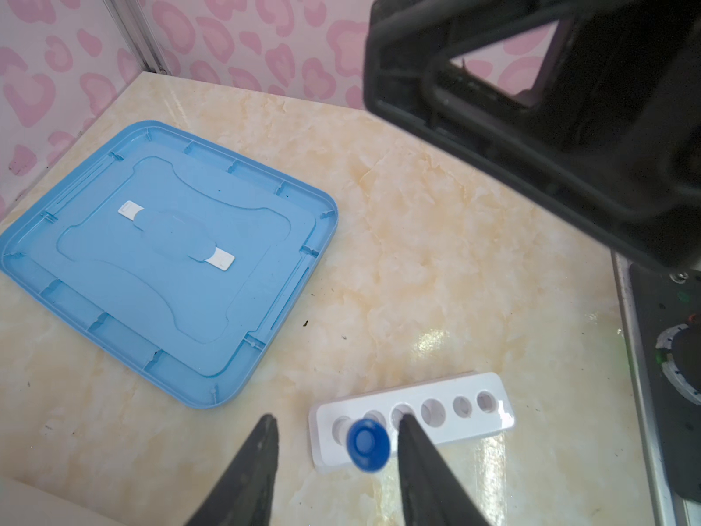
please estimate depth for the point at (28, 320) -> ~28.4 centimetres
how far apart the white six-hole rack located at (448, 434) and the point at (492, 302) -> ~14.4 centimetres
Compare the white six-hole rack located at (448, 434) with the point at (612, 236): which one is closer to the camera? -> the point at (612, 236)
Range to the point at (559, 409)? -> ~26.5 centimetres
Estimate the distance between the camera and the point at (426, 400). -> ~21.9 centimetres
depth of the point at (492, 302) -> ~30.8 centimetres
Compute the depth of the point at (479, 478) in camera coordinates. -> ~24.0 centimetres
